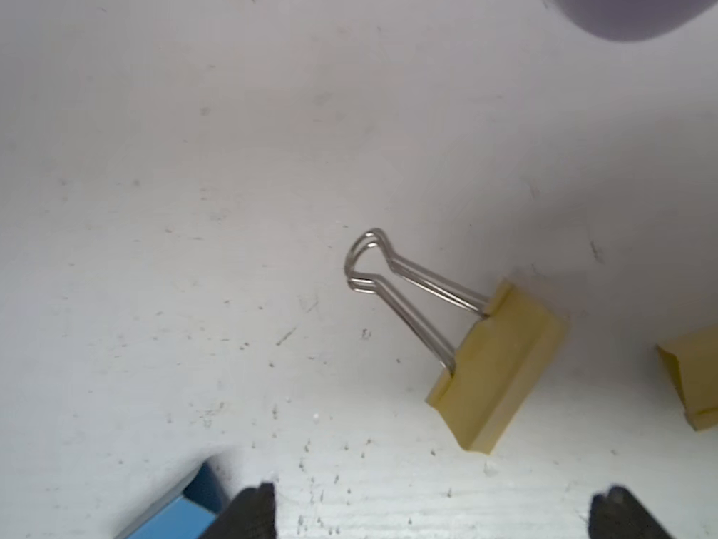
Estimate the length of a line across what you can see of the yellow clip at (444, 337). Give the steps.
Physical span ≈ 7.9 cm
Edge pixels: (345, 271), (528, 393)
Span in pixels = sqrt((528 - 345)^2 + (393 - 271)^2) = 220 px
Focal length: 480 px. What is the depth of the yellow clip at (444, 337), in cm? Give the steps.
Depth = focal length * physical span / span in pixels = 480 * 7.9 / 220 = 17.2 cm
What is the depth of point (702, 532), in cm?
16.0
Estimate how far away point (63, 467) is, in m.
0.196
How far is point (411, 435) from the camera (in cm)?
17.7
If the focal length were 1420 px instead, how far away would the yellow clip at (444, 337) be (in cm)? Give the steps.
Depth = focal length * physical span / span in pixels = 1420 * 7.9 / 220 = 51.0 cm
